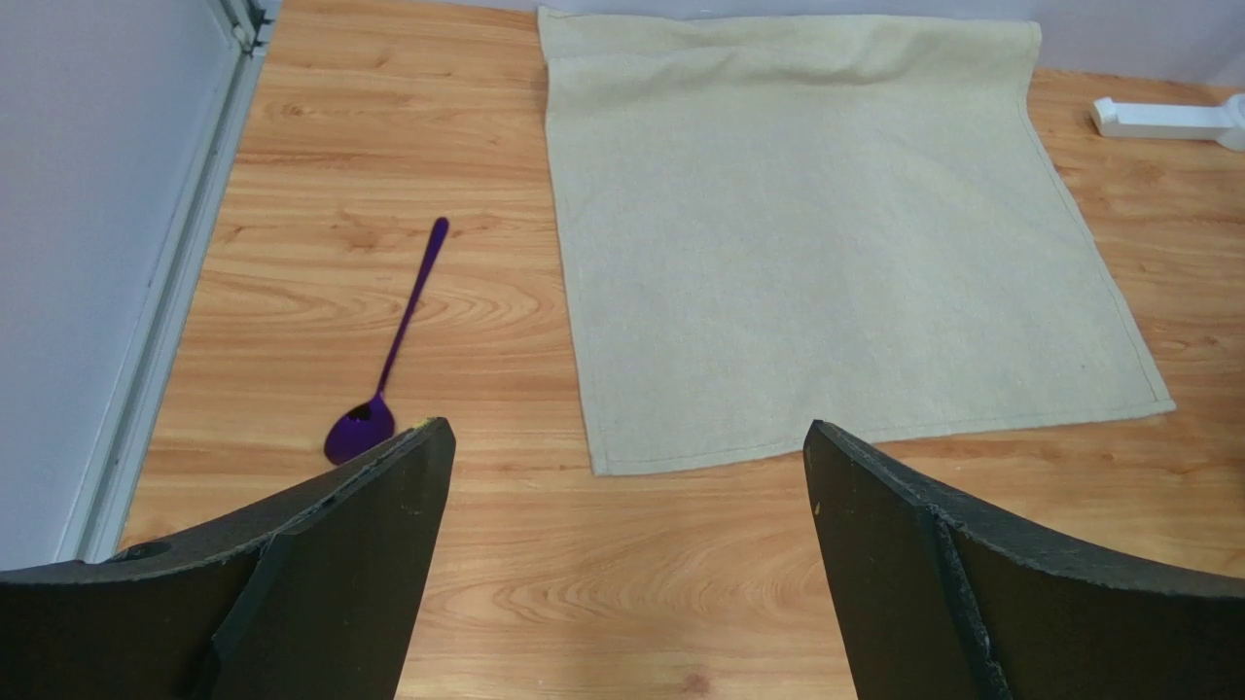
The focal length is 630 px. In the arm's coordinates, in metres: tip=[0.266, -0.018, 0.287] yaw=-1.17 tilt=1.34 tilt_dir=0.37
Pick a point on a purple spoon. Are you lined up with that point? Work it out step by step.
Purple spoon: at (361, 431)
Going straight down, the gripper lands at: (574, 584)
Offset right in the picture: about -0.140 m
Offset up in the picture: about 0.085 m
Picture right, in the arm's axes = (cos(yaw), sin(yaw)) = (cos(-1.17), sin(-1.17)) = (0.390, -0.921)
Picture up, in the arm's axes = (-sin(yaw), cos(yaw)) = (0.921, 0.390)
Move = offset right * picture right + offset up * picture up = -0.140 * (0.390, -0.921) + 0.085 * (0.921, 0.390) = (0.024, 0.162) m
New position = tip + move = (0.266, -0.018) + (0.024, 0.162) = (0.290, 0.144) m
Length of the move = sqrt(0.024^2 + 0.162^2) = 0.164 m
Lined up (within 0.02 m)? 0.164 >= 0.02, so no
